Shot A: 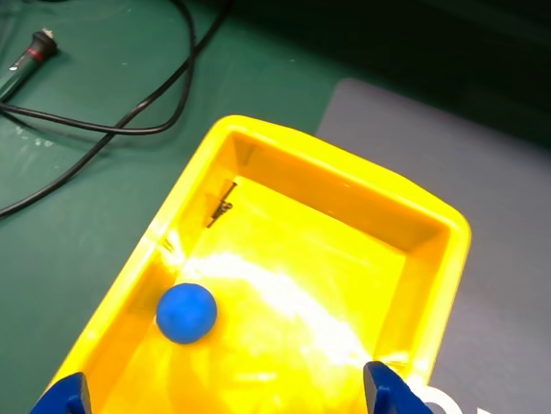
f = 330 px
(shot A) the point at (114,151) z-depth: 0.224 meters.
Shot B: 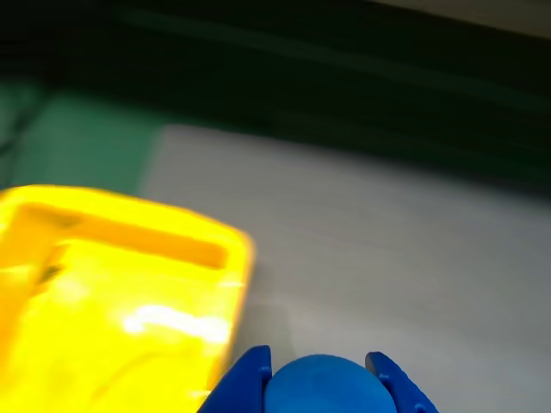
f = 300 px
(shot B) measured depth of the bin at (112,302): 0.180 meters.
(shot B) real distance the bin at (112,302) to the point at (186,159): 0.114 meters.
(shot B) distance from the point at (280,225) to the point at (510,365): 0.173 meters.
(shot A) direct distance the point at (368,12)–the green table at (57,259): 0.294 meters.
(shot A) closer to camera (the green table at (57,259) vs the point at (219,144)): The point at (219,144).
